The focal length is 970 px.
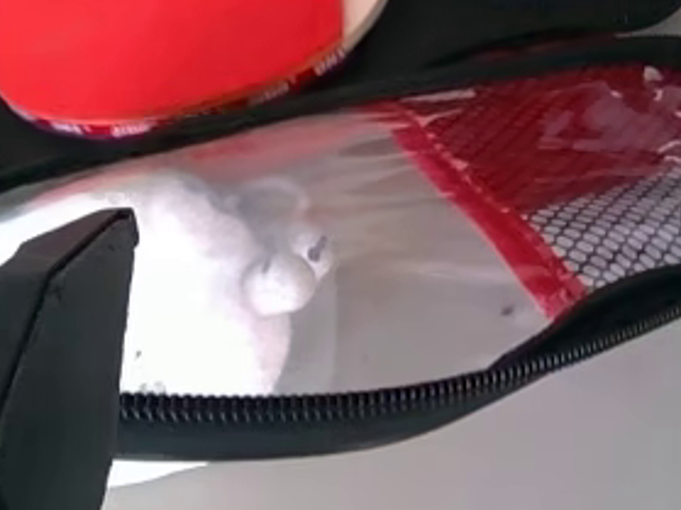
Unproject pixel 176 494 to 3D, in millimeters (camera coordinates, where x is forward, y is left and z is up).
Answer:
(258, 43, -63)

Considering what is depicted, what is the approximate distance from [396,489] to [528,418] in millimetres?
39

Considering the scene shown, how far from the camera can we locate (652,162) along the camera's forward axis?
0.26 metres

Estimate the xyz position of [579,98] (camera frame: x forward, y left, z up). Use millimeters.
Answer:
(280, -70, 46)

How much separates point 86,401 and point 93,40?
0.23 metres

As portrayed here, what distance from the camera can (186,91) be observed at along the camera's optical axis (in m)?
0.30

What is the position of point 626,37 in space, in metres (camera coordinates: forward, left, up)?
(0.301, -0.090, 0.069)

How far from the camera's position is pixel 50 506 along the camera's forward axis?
90 millimetres

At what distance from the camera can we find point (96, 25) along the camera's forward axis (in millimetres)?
317

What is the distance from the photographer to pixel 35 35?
317 millimetres

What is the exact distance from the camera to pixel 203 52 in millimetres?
306

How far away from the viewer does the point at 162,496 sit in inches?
10.15

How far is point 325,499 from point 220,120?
4.46 inches

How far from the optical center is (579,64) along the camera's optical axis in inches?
11.26

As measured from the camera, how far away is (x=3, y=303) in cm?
9.5

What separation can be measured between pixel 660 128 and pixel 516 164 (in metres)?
0.05
